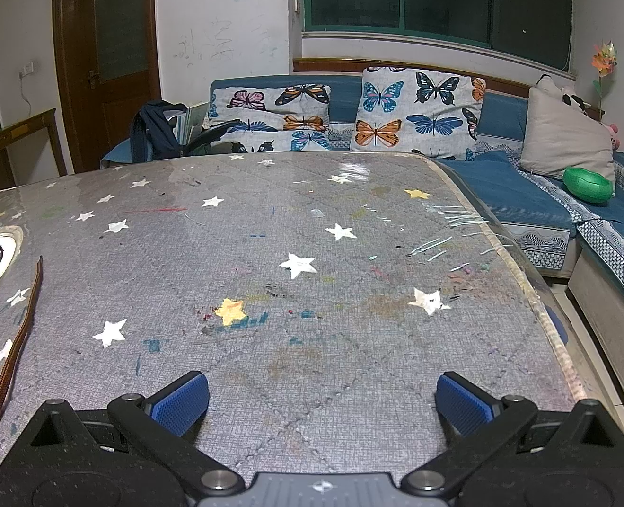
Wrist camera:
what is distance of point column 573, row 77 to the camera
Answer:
184cm
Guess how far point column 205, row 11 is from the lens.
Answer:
153cm
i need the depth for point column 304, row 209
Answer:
31cm
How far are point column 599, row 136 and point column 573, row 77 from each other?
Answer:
100cm
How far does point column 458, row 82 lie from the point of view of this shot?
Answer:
142cm
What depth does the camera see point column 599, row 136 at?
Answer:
131cm
